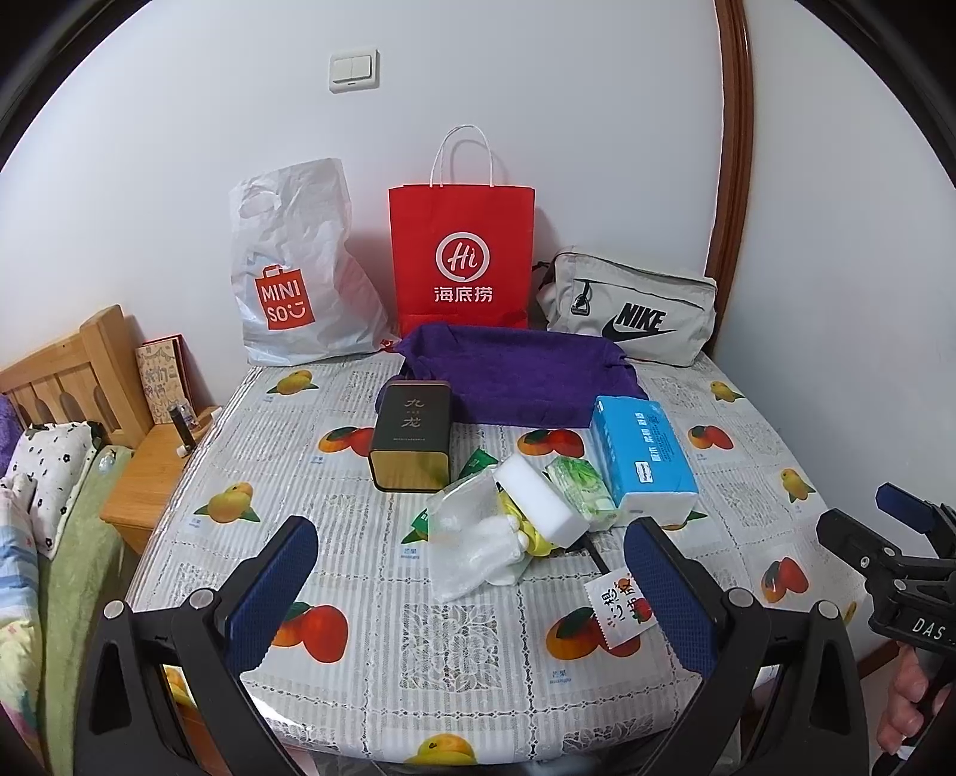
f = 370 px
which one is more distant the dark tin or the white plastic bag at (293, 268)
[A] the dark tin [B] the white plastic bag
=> B
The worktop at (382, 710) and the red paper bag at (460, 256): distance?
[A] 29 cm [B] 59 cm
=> B
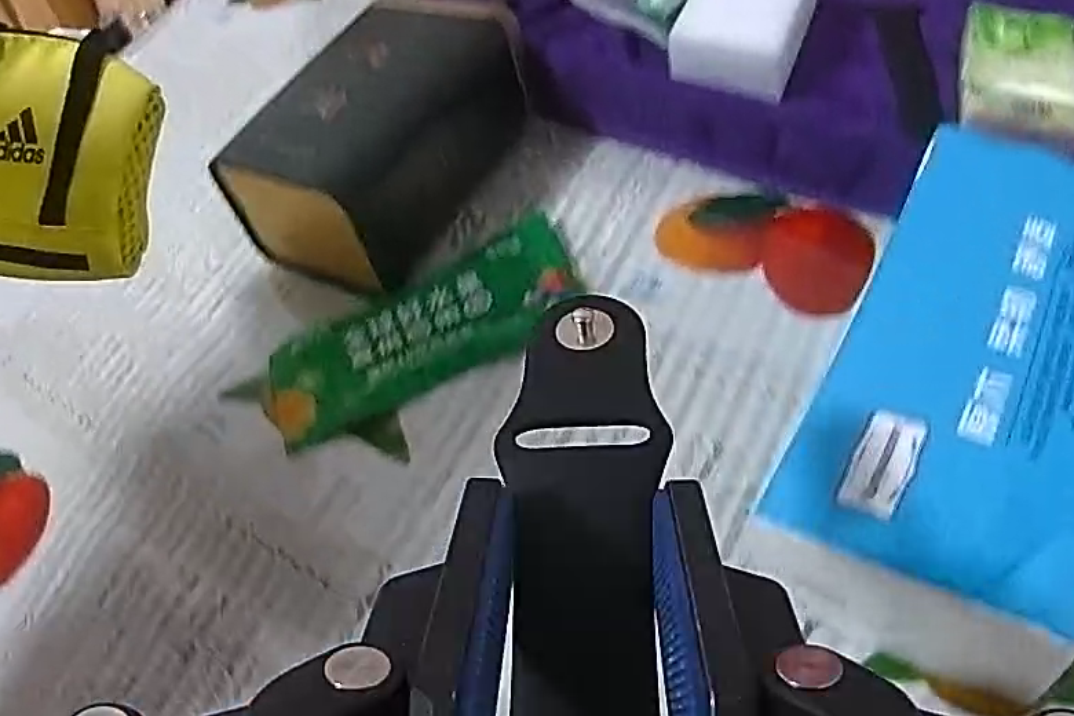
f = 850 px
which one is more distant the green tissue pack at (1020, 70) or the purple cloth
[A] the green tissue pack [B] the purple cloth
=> B
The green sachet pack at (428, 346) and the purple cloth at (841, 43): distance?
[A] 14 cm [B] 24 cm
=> B
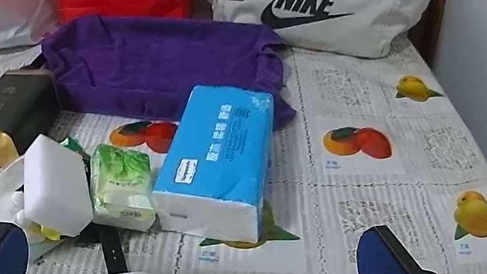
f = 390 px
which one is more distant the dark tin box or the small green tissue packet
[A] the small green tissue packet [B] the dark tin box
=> B
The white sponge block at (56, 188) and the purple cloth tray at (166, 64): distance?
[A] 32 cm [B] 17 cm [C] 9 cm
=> A
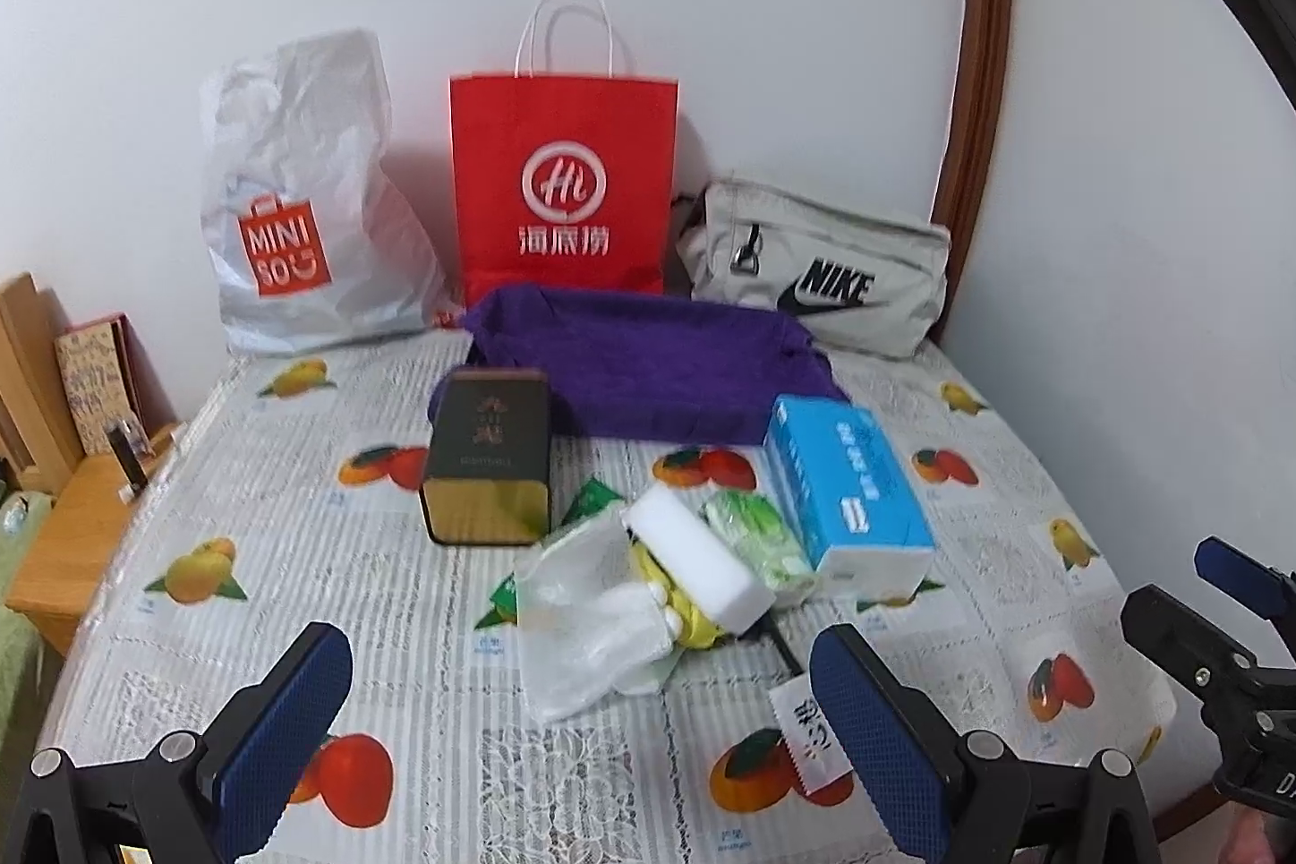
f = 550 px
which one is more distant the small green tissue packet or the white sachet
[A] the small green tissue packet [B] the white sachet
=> A
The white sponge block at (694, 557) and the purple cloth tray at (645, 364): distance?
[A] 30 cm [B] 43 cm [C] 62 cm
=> A
